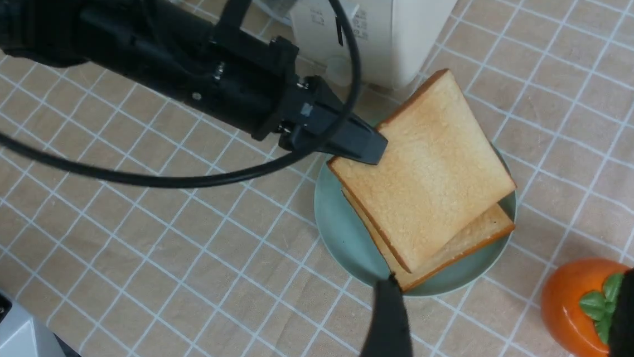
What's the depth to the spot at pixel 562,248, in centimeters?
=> 45.9 centimeters.
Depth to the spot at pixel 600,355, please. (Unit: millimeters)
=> It's roughly 382 millimeters from the lens.
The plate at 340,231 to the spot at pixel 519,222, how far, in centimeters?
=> Roughly 16.7 centimeters.
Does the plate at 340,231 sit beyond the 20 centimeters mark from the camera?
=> Yes.
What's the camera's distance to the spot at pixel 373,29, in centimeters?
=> I'd estimate 43.9 centimeters.
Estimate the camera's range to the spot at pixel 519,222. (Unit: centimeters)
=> The depth is 47.3 centimeters.
